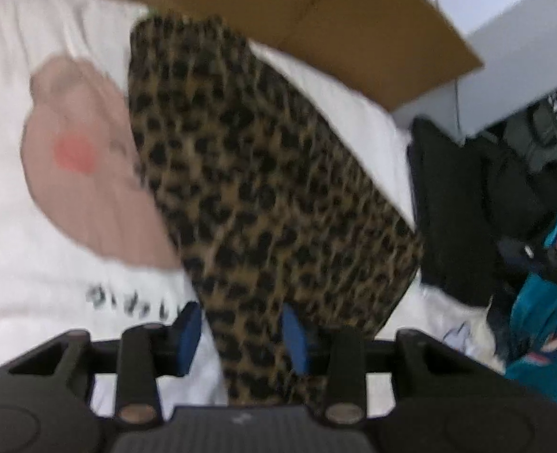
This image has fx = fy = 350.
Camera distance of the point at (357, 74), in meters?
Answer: 0.450 meters
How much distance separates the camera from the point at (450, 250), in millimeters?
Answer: 481 millimeters
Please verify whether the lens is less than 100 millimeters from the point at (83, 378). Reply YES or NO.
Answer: YES
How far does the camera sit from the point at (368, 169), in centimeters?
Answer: 42.4 centimeters
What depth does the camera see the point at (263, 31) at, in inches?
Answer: 15.8 inches
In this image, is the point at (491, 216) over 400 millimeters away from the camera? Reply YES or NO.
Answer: YES
